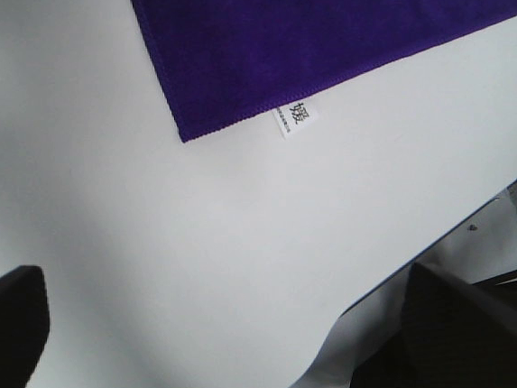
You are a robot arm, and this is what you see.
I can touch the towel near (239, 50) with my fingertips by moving 1 centimeter to the right, 5 centimeters up and 14 centimeters forward.
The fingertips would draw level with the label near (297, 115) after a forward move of 16 centimeters.
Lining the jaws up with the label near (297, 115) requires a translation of 4 centimeters to the right and 1 centimeter up.
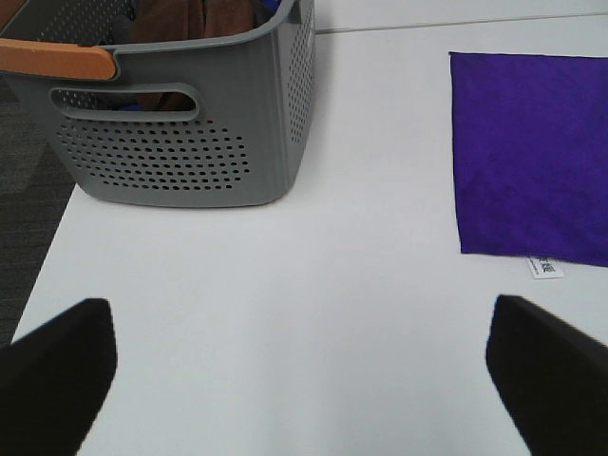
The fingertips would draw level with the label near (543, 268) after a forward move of 26 centimeters.
